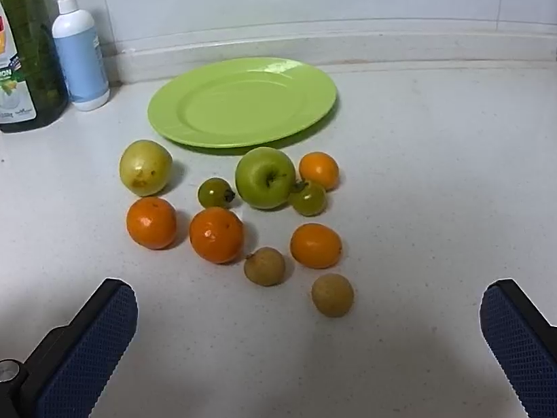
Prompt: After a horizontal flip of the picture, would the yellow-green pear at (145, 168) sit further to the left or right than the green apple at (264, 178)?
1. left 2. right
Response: 2

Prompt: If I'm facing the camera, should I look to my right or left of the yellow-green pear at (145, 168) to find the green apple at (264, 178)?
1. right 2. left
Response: 2

